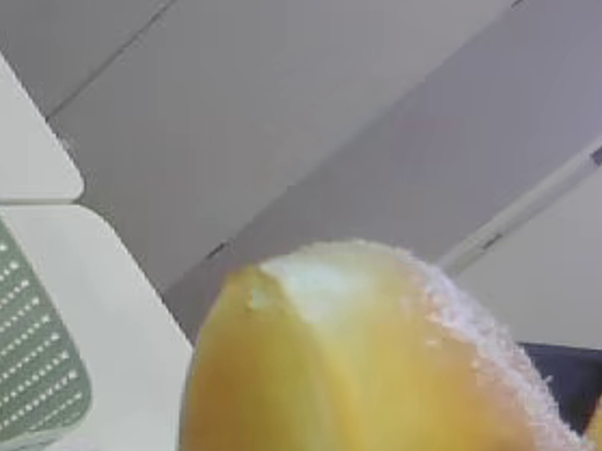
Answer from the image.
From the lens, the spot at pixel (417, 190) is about 62.0 in away.
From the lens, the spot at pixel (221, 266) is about 72.7 in away.
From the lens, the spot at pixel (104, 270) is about 30.5 in away.
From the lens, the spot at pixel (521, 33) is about 62.3 in away.
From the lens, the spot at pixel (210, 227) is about 72.6 in away.
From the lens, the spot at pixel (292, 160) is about 69.9 in away.
